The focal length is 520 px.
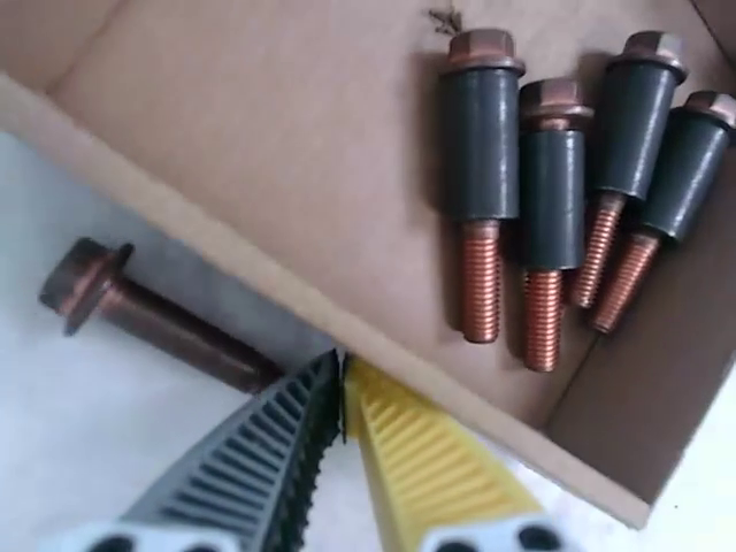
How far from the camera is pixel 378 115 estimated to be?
123mm

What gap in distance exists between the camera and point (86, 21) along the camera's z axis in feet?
0.326

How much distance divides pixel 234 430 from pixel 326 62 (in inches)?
3.18

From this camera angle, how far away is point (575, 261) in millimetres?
127

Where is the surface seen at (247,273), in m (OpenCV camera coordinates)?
(-0.017, 0.001, 0.079)

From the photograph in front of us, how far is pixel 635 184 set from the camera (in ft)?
0.424

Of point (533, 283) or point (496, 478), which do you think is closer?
point (496, 478)

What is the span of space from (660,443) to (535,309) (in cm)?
4.1

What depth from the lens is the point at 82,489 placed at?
11.3 cm

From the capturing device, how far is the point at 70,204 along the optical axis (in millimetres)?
107

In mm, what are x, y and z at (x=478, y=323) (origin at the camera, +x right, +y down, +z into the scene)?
(30, 13, 129)

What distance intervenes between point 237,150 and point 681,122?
112 millimetres

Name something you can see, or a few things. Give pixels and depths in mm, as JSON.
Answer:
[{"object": "bare bolt", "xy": [139, 314], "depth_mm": 105}]

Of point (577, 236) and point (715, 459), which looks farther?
point (715, 459)

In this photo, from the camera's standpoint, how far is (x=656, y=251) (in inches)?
5.49

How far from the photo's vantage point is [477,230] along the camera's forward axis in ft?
0.405

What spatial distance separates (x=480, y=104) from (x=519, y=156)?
0.020m
